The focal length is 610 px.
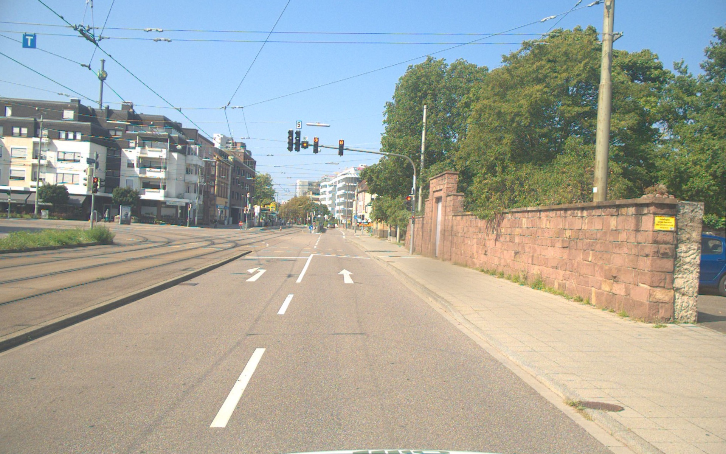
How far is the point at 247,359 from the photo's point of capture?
6955mm

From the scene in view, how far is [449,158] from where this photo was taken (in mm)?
43004

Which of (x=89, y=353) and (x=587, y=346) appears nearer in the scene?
(x=89, y=353)

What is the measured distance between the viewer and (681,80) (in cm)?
3355

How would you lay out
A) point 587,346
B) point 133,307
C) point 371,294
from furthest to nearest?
point 371,294, point 133,307, point 587,346

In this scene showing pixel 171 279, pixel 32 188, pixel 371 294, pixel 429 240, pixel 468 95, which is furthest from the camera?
pixel 32 188

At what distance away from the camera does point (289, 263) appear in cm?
2306

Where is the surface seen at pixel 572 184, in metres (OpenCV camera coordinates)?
(5.97, -1.08, 17.92)

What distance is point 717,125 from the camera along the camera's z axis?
102 feet

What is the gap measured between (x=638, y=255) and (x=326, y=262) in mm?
15256

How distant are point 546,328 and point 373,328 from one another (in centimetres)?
260

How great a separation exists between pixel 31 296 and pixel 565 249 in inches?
425

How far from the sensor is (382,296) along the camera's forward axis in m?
13.4

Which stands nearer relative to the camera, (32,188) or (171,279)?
(171,279)

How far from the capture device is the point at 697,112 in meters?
32.4

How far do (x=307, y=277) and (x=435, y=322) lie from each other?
8.33 metres

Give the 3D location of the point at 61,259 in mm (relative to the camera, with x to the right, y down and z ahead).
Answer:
(-9875, 1101, 19590)

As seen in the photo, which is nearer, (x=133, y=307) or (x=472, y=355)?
(x=472, y=355)

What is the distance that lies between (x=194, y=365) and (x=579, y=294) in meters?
8.59

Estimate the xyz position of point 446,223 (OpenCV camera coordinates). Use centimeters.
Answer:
(351, 2, 2756)

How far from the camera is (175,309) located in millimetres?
10844

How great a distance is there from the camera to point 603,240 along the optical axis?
11790mm

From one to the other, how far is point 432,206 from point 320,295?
18.7 meters
